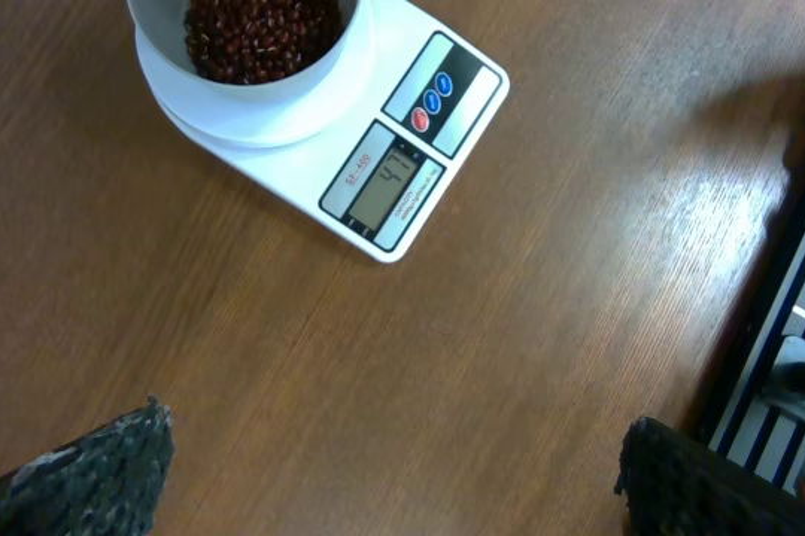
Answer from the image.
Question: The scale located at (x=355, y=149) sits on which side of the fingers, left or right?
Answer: Left.

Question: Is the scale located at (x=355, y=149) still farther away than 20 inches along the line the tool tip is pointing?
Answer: No.

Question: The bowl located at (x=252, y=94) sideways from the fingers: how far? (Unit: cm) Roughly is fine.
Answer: Left: 8 centimeters.

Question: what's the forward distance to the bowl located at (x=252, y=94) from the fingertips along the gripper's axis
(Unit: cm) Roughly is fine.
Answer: ~20 centimeters.

